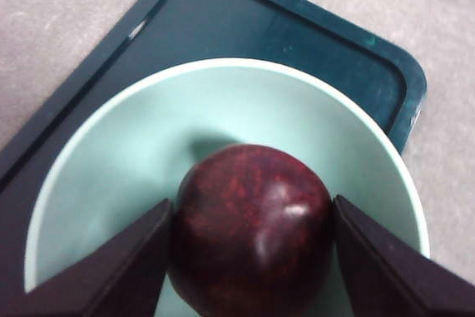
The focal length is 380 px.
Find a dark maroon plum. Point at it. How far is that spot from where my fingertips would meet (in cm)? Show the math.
Where the fingertips would meet: at (257, 208), depth ≈ 12.3 cm
Dark maroon plum: at (252, 234), depth ≈ 10.0 cm
Forward = object depth − fingertip depth = 10.0 − 12.3 = -2.3 cm
Right of the fingertips ≈ -0.1 cm
Down from the fingertips ≈ 0.1 cm
Straight-line distance = √(forward² + right² + down²) = √((-2.3)² + (-0.1)² + 0.1²) = 2.3 cm
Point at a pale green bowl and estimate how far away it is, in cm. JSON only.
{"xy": [255, 101], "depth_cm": 15.3}
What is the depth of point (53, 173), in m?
0.119
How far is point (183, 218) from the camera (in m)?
0.110
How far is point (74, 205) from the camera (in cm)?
12.7
